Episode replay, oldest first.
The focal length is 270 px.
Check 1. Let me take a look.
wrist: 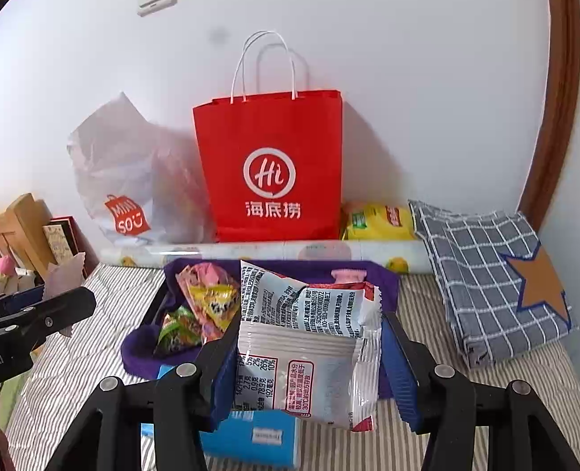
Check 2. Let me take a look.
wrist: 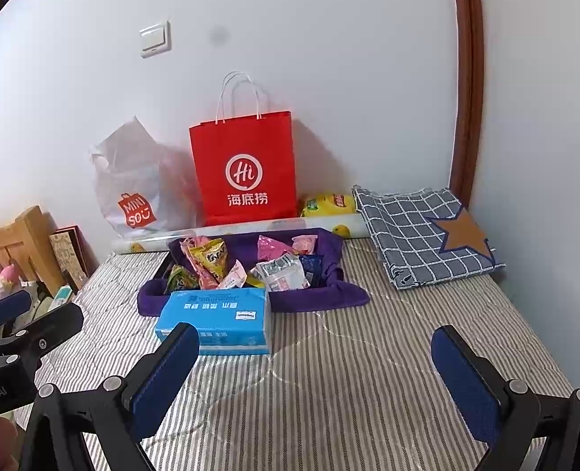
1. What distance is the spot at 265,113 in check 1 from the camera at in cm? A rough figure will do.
About 36 cm.
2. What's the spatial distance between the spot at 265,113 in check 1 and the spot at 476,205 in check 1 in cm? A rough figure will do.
About 49 cm.
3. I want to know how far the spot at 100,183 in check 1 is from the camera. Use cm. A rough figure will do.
About 39 cm.
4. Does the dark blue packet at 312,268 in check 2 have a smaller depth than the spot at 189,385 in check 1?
No.
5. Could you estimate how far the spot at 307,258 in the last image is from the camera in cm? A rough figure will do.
About 45 cm.
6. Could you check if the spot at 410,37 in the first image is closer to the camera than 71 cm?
Yes.
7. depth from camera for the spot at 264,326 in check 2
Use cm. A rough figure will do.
About 33 cm.
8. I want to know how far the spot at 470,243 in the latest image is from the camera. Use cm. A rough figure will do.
About 49 cm.
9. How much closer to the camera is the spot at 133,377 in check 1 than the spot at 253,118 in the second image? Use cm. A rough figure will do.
29 cm.
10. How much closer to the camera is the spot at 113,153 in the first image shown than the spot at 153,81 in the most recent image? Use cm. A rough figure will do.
20 cm.
